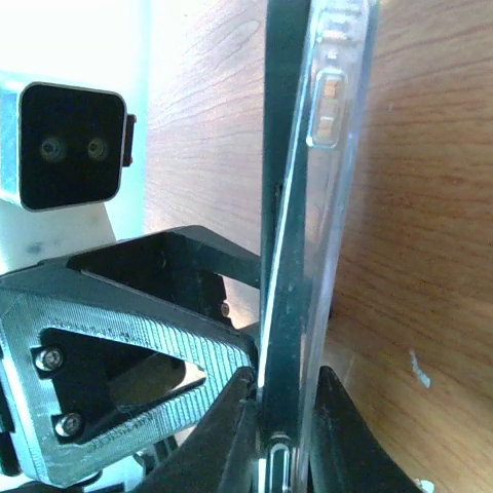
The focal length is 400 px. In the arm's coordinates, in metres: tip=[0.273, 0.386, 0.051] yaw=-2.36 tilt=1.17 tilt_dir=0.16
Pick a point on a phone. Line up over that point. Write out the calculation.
Phone: pixel (342, 26)
Where the gripper would land: (412, 363)
Error right in the image ≈ 0.030 m, after correcting for the viewing angle (in raw pixels, the point is left of the landing spot)
Error up in the image ≈ 0.070 m
Image right, in the arm's axes = (cos(yaw), sin(yaw)) = (cos(-2.36), sin(-2.36)) = (-0.710, -0.704)
Image up, in the arm's axes = (-sin(yaw), cos(yaw)) = (0.704, -0.710)
Move = error right · image right + error up · image up = 0.030 · (-0.710, -0.704) + 0.070 · (0.704, -0.710) = (0.028, -0.071) m
Target = tip + move = (0.273, 0.386) + (0.028, -0.071) = (0.301, 0.315) m
Distance to move = √(0.028² + (-0.071)²) = 0.076 m
Lined up before moving (within 0.02 m)? 0.076 ≥ 0.02, so no
